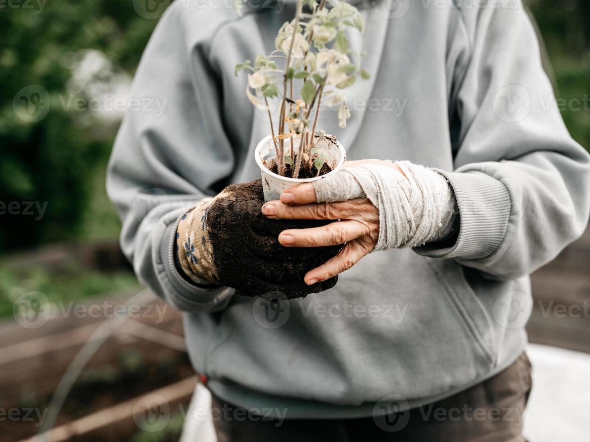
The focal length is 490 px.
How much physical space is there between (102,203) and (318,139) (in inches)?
193

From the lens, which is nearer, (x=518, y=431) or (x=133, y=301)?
(x=518, y=431)

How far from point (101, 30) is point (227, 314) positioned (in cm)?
373

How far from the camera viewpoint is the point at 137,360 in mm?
3146

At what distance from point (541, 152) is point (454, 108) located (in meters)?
0.28

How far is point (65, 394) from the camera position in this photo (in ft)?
9.44

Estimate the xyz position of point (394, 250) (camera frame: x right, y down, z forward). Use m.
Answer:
(0.28, 0.08, 1.40)

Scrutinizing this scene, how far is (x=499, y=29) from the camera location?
1.45 meters

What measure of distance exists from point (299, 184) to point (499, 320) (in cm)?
79

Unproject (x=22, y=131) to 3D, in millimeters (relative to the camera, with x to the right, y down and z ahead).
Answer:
(-1960, -641, 3578)

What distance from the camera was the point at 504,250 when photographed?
1.24 m

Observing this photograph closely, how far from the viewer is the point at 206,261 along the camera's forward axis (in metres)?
1.22

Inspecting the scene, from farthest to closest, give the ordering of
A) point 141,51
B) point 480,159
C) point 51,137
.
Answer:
point 141,51 > point 51,137 > point 480,159

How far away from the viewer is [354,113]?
145cm

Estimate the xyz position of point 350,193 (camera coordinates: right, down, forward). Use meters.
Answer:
(0.12, -0.06, 1.07)

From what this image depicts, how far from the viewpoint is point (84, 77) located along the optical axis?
413cm

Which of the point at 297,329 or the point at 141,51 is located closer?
the point at 297,329

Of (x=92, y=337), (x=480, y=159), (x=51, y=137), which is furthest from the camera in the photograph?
(x=51, y=137)

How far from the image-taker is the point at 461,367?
1384mm

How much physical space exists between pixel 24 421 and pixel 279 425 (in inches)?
77.7

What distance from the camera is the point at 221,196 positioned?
1157 millimetres

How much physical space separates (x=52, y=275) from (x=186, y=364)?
139cm

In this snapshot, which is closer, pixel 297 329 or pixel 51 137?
pixel 297 329
